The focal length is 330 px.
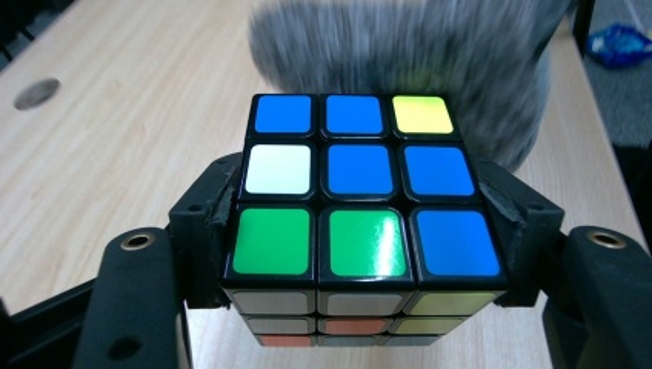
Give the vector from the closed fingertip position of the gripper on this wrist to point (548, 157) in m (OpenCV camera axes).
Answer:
(0.132, -0.019, 0.101)

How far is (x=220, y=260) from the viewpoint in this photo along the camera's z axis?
76 millimetres

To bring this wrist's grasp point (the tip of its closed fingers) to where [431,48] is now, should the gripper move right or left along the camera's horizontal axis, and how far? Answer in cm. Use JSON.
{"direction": "right", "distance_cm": 2.1}

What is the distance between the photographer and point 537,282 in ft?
0.251

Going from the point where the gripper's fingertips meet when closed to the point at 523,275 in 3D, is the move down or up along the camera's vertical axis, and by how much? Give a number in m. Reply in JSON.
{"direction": "down", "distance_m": 0.019}

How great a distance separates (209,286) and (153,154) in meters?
0.232

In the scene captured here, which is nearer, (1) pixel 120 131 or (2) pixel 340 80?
(2) pixel 340 80

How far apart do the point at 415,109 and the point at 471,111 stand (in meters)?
0.024

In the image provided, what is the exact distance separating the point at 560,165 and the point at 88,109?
40.2 cm

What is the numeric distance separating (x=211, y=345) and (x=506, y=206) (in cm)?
17.0

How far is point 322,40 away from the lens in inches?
4.18

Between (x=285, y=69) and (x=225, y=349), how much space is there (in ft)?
0.492

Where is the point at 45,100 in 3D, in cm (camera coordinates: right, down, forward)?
(-29.4, -8.8, 34.7)

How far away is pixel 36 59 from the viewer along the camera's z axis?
40.2 centimetres

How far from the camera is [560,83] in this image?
9.66 inches

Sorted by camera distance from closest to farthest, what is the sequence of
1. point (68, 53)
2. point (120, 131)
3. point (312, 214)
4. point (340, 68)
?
point (312, 214) < point (340, 68) < point (120, 131) < point (68, 53)

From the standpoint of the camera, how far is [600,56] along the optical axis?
1.166 metres

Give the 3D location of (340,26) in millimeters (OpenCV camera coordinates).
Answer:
(4, -48, 102)

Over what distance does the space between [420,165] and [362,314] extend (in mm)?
39

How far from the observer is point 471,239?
7.2 centimetres

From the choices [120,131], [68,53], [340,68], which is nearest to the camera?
[340,68]

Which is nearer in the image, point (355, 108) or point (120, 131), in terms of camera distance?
point (355, 108)

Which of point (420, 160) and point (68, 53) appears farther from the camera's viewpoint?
point (68, 53)

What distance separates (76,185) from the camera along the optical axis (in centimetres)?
26.9

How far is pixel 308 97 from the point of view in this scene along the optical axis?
0.316 feet

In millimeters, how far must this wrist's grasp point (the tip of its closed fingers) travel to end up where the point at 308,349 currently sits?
106

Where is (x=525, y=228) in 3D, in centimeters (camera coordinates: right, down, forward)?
(4.2, 0.9, 7.1)
